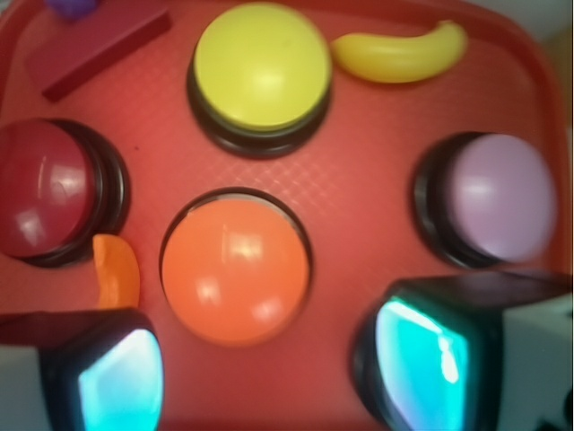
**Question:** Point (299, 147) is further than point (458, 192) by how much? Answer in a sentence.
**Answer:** The camera's distance to point (299, 147) is greater than its distance to point (458, 192) by 1.1 inches.

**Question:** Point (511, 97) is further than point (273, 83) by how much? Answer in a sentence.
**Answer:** The camera's distance to point (511, 97) is greater than its distance to point (273, 83) by 1.8 inches.

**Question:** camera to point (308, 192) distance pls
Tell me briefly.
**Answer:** The photo places point (308, 192) at a depth of 7.2 inches.

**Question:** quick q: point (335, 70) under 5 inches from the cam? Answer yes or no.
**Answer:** No.

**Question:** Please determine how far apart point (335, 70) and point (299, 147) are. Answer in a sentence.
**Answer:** A string stretched from point (335, 70) to point (299, 147) would measure 2.3 inches.

